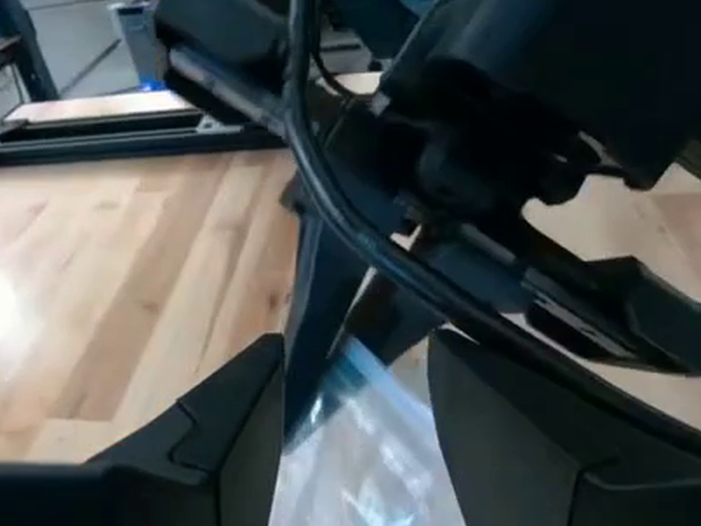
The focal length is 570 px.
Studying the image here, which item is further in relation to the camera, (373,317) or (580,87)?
(373,317)

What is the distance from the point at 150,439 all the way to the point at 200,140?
22.04 inches

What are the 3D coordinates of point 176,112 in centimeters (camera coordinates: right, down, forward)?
(-20.4, -17.6, 64.3)

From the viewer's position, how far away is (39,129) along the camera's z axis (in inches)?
25.62

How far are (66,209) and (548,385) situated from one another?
1.792ft

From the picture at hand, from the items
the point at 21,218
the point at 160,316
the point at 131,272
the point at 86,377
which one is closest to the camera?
the point at 86,377

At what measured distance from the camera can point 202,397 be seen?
0.07m

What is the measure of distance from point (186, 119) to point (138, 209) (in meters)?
0.16

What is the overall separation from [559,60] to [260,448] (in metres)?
0.09

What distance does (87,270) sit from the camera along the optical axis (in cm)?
44.9

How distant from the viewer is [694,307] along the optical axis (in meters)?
0.17

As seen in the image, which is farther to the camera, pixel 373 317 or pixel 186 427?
pixel 373 317

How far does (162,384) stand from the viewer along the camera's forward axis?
1.144ft

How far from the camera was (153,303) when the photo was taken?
0.41m

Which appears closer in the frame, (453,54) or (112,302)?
(453,54)

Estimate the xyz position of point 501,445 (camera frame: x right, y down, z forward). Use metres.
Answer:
(0.020, 0.024, 0.077)

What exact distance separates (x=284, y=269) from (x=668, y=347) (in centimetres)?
29.9

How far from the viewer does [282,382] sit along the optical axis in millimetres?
94

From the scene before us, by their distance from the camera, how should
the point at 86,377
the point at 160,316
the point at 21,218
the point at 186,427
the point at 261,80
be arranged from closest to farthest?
the point at 186,427 → the point at 261,80 → the point at 86,377 → the point at 160,316 → the point at 21,218

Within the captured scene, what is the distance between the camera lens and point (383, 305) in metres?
0.16

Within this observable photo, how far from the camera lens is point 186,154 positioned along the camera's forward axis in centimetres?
59.4

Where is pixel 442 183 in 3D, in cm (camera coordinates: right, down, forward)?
(2.4, -2.1, 15.3)

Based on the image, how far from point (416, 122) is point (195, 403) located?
107 mm
